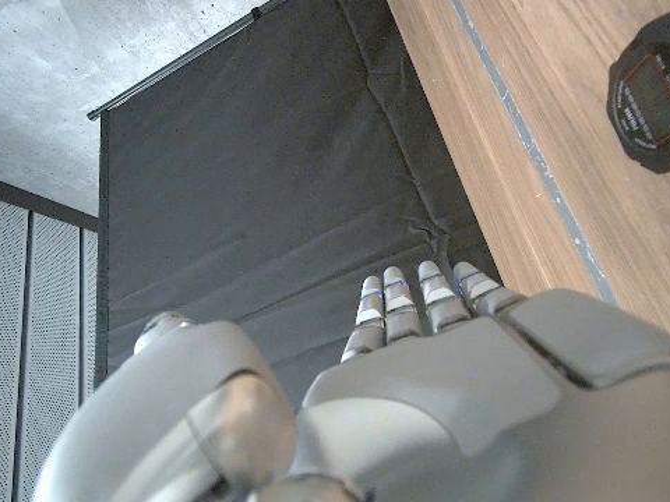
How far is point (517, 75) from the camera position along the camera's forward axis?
0.911 ft

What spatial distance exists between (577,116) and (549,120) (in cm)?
3.6

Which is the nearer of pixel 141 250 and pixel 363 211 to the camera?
pixel 363 211

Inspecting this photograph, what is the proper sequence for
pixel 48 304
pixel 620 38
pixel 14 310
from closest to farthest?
pixel 620 38 → pixel 14 310 → pixel 48 304

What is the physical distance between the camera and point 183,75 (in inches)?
37.46

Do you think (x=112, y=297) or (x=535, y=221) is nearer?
(x=535, y=221)

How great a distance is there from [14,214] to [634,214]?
1.88 m

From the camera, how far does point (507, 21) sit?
0.27 meters

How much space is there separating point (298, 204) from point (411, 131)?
27.4 cm

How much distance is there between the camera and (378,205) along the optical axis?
610 mm

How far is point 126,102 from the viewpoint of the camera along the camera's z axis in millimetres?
1010

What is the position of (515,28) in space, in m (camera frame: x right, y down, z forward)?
(0.156, -0.175, 0.258)

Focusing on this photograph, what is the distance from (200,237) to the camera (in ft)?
2.44

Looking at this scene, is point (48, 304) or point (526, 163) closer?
point (526, 163)

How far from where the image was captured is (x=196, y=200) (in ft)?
2.58

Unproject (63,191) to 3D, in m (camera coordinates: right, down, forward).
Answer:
(-1.177, -0.237, 1.468)

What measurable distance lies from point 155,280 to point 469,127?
0.72 metres

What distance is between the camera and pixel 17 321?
4.022ft

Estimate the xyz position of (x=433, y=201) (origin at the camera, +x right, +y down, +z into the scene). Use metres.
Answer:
(0.188, -0.086, 0.574)

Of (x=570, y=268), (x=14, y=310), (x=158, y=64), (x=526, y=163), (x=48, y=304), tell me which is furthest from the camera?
(x=48, y=304)

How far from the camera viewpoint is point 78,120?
46.79 inches

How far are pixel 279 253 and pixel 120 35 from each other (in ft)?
2.76

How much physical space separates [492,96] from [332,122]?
428 mm
